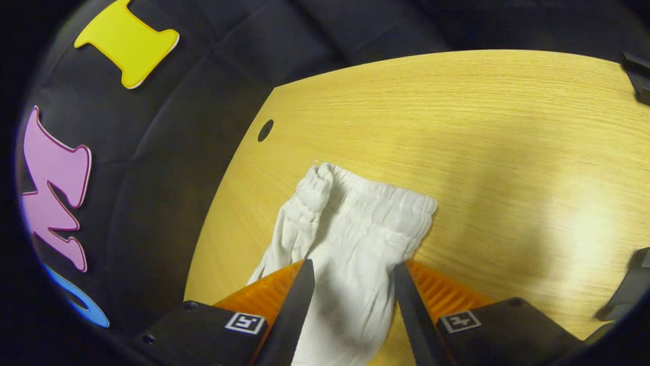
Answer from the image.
How far into the scene is the surface at (x=529, y=158), counting from the camera in cm? Digits only.
9.2
How far into the scene is the surface at (x=498, y=135), counting from the camera in cm? Digits only.
11.1
How far into the scene is the surface at (x=456, y=167), counting from the camera in cm? Digits only.
12.9
How far into the scene is the surface at (x=430, y=159), counting from the camera in cm? Digits only.
14.7
How far into the scene is the surface at (x=409, y=256), counting from the camera in cm? Digits only.
13.2
How far into the scene is the surface at (x=415, y=149), counting from the camera in cm? Digits only.
16.0
Work out how far the surface at (x=507, y=90) is from the camera's viewpoint. I need it in cm. Digits only.
10.9
